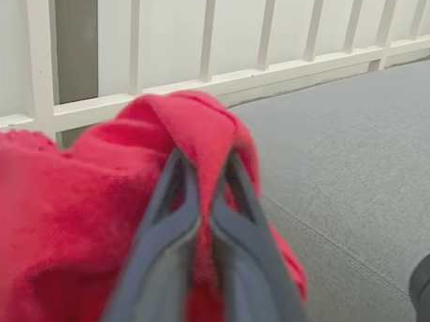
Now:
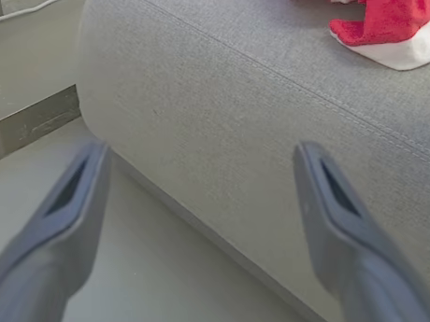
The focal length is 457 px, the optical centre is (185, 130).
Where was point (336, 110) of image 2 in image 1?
[346, 253]
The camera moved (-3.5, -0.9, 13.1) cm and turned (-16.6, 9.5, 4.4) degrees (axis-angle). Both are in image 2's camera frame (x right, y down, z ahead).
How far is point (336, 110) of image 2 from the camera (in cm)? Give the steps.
In image 1: (346, 253)
Lens distortion: small
Without the rotation = (346, 253) rotated by (16.6, -9.5, -4.4) degrees = (264, 106)
Shift in x = 264 − 336 = -72 px
Pixels from centre = 264 − 185 = 79 px
Depth = (focal length × move right − pixels from centre × move ahead) / shift = (457 × (-3.5) − 79 × 13.1) / (-72) = (-1599.5 − 1034.9) / (-72) = -2634.4 / (-72) = 36.6 cm
